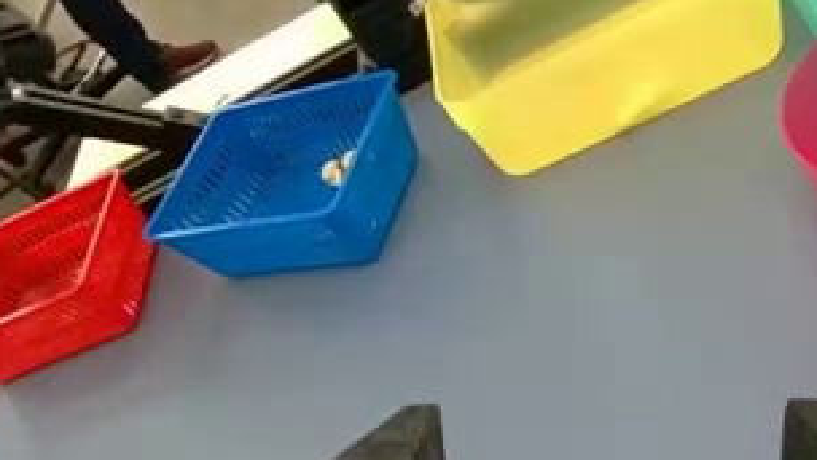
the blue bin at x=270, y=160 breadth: 16.5 cm
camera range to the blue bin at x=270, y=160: 59.7 cm
